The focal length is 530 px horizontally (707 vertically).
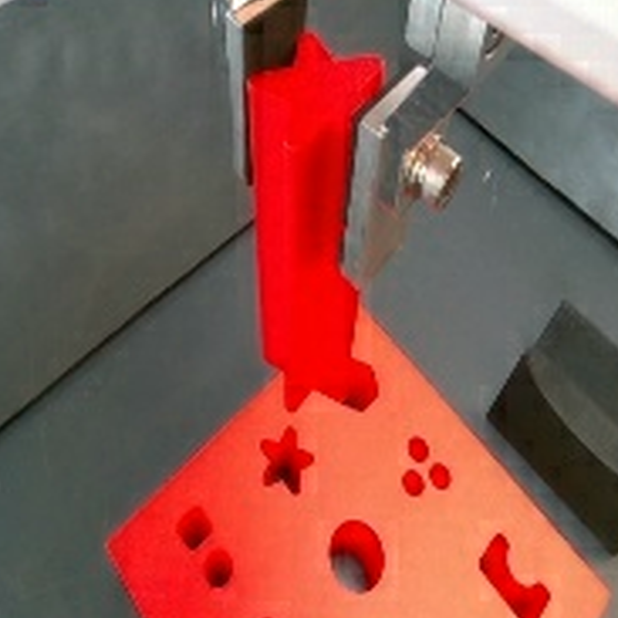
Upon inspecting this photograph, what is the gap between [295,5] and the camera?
13.5cm

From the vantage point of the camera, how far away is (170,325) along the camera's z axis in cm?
45.5

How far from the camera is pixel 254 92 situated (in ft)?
0.431

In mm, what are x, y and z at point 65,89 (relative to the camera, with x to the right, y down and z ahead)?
(-188, -127, 397)

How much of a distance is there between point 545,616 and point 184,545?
0.226 m

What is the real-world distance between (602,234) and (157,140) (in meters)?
0.451

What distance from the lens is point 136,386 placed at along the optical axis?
425 millimetres

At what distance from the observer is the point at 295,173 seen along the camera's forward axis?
0.422 ft

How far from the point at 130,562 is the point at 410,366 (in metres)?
0.221

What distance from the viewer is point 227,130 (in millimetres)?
488

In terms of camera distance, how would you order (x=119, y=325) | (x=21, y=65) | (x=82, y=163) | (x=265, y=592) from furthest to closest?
(x=119, y=325) > (x=82, y=163) > (x=21, y=65) > (x=265, y=592)

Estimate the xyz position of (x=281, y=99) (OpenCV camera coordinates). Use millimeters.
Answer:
(-7, -38, 128)

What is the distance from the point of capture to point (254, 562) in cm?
32.6

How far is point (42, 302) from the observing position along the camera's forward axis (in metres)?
0.399

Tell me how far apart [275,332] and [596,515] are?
0.339 meters

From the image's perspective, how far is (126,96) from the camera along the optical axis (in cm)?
42.8

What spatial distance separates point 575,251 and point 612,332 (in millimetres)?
74

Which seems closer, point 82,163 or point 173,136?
point 82,163

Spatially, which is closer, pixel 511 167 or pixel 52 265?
pixel 52 265

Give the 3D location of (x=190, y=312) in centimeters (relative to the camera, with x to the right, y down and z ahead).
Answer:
(-10.4, 0.2, 46.3)

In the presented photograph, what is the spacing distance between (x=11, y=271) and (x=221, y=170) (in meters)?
0.191

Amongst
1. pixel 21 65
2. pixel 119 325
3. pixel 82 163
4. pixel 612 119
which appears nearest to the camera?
pixel 21 65

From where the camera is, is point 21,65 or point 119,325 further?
point 119,325
